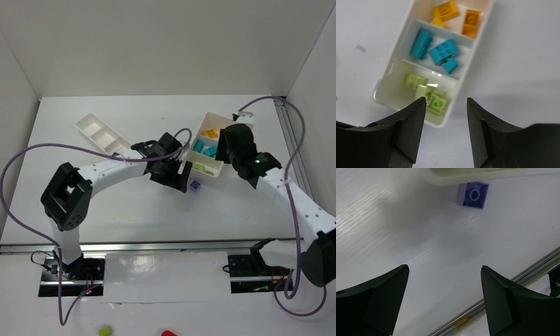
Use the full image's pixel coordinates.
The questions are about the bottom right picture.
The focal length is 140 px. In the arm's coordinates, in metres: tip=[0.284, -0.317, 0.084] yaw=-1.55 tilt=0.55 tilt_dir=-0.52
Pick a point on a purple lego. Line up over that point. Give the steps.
Purple lego: at (473, 195)
Going straight down, the gripper lands at: (430, 247)
Offset right in the image: about 0.052 m
Offset up in the image: about 0.074 m
Image right, in the arm's axes = (cos(yaw), sin(yaw)) = (cos(-1.55), sin(-1.55)) = (0.021, -1.000)
Image up, in the arm's axes = (-sin(yaw), cos(yaw)) = (1.000, 0.021)
Move = offset right * image right + offset up * image up = 0.052 * (0.021, -1.000) + 0.074 * (1.000, 0.021) = (0.075, -0.050) m
New position = tip + move = (0.284, -0.317) + (0.075, -0.050) = (0.359, -0.367) m
Distance to move = sqrt(0.075^2 + (-0.050)^2) = 0.090 m
Already lined up (within 0.02 m)? 0.090 >= 0.02, so no
